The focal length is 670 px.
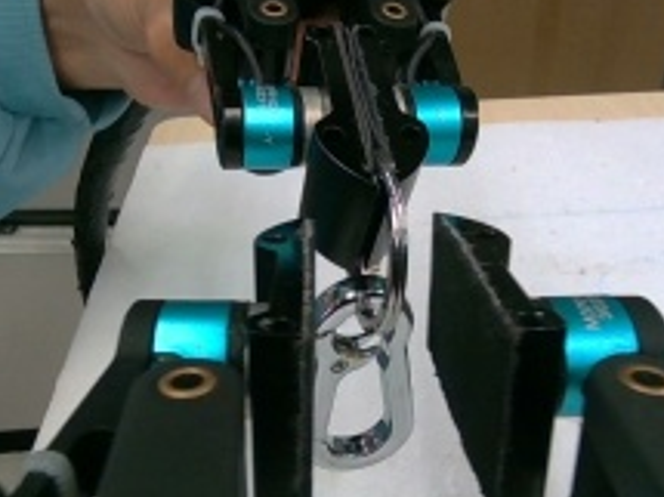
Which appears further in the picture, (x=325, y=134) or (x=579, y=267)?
(x=579, y=267)

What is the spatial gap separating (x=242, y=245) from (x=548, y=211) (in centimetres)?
20.4

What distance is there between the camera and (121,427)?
0.06m

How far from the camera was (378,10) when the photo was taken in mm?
144

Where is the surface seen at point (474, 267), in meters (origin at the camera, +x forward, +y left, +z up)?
(0.093, -0.019, -0.003)

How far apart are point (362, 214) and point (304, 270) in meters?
0.01

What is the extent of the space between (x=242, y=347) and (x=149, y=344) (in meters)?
0.01

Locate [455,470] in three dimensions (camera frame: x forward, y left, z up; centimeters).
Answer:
(29.5, -5.4, -9.7)

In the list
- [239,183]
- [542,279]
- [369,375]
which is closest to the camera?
[369,375]

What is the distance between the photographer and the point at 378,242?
0.11 meters

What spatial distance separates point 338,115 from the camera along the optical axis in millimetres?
116

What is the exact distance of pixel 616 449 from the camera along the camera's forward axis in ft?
0.22

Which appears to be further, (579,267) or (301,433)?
(579,267)

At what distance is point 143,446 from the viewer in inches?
2.40

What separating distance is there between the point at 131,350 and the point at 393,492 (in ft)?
0.75

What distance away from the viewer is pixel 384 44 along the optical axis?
0.460 ft

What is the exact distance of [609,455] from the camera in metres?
0.07

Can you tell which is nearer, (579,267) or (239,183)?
(579,267)

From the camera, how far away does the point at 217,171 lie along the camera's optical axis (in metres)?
0.51

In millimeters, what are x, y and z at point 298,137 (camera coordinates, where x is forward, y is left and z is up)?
(121, 6, 20)

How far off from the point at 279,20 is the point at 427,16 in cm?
4.0

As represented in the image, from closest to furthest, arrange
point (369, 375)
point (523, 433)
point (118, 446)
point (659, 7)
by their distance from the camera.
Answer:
point (118, 446) < point (523, 433) < point (369, 375) < point (659, 7)

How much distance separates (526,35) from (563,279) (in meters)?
1.67
